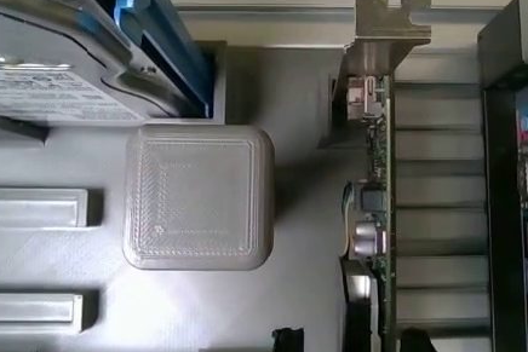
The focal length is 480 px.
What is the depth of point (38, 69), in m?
0.13
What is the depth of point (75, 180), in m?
0.23
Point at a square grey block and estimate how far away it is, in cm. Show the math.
Pixel: (196, 196)
Endpoints: (125, 197), (274, 197)
Span in the image = 274 - 125 = 149 px
Actual span ≈ 2.9 cm
Distance = focal length · actual span / span in the image = 480 · 2.9 / 149 = 9.3 cm
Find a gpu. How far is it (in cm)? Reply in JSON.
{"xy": [378, 173], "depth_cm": 17.0}
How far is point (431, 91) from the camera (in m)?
0.24
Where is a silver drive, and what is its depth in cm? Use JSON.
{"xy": [11, 27], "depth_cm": 10.3}
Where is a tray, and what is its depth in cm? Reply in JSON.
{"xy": [302, 292], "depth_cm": 22.9}
